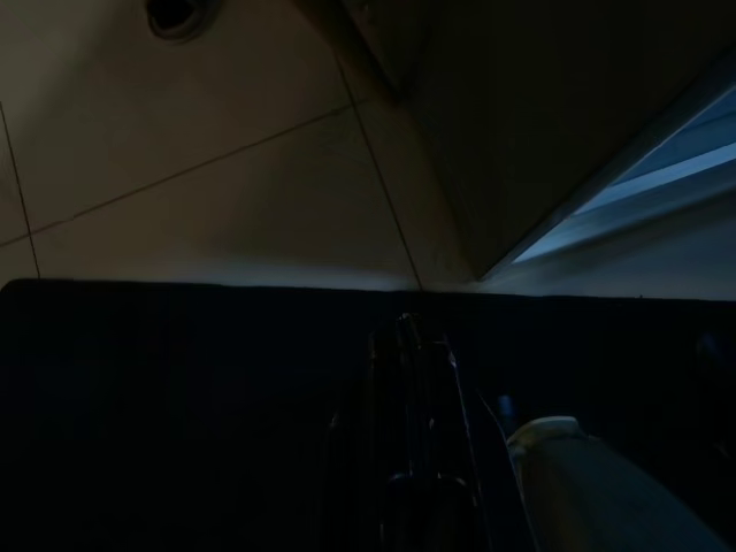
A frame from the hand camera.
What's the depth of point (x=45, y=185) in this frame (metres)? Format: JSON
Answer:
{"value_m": 0.808}
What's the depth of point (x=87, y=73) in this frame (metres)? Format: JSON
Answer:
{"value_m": 0.833}
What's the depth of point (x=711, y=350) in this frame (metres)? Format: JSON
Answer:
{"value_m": 0.602}
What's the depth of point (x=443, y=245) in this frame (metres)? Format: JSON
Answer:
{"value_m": 0.666}
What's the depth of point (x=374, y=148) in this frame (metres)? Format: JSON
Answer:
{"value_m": 0.708}
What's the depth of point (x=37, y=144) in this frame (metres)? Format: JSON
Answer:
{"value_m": 0.824}
